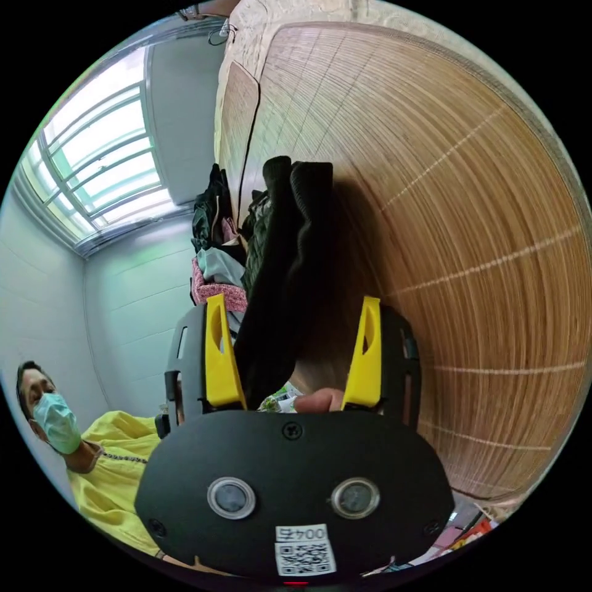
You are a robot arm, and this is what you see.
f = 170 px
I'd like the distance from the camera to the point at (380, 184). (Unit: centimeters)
Around 10.2 centimeters

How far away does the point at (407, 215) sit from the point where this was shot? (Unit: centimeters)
Around 9.6 centimeters

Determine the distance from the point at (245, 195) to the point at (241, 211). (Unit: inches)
Around 4.2 inches

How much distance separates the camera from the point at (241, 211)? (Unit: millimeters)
Around 549 millimeters

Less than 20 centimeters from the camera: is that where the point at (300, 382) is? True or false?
False

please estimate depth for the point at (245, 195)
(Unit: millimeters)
Around 452 millimeters

